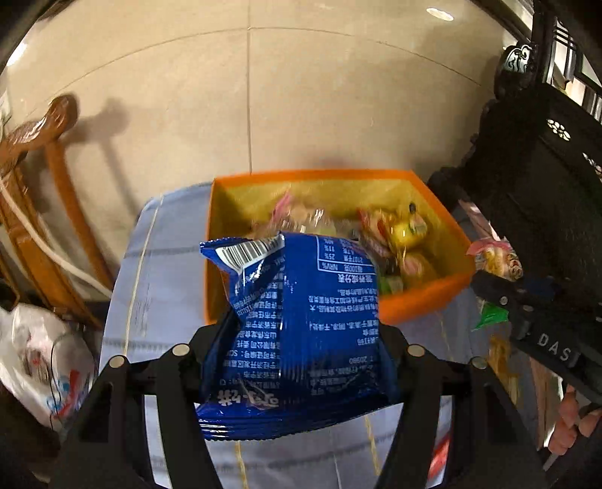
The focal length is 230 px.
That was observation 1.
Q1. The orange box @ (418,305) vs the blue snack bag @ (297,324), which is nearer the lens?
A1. the blue snack bag

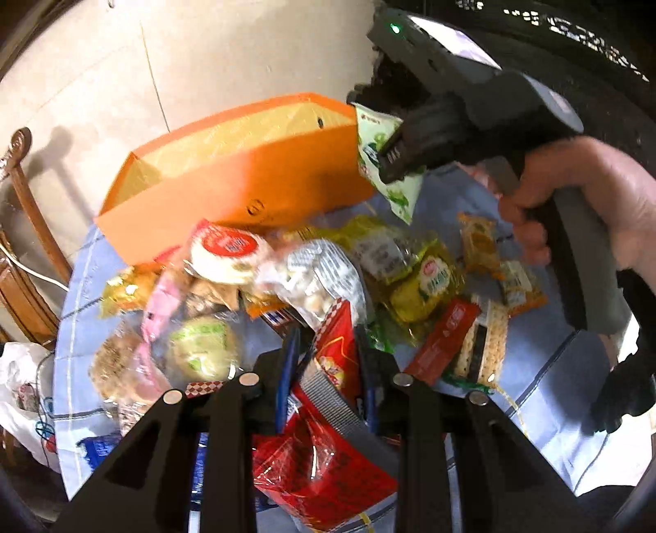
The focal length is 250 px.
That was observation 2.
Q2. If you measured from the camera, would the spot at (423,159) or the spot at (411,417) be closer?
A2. the spot at (411,417)

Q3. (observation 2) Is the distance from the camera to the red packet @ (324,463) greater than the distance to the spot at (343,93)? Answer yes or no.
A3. no

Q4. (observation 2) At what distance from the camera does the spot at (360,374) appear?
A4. approximately 0.092m

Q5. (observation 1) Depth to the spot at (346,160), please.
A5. approximately 0.445m

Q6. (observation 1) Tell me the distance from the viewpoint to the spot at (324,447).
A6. approximately 0.199m

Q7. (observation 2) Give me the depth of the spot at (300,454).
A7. approximately 0.083m

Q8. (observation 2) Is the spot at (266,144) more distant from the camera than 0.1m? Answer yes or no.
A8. yes

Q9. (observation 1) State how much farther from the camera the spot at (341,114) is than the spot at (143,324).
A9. approximately 0.085m

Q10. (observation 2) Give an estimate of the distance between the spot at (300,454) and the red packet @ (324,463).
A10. approximately 0.011m

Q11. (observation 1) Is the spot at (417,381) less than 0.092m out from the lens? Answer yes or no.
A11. yes

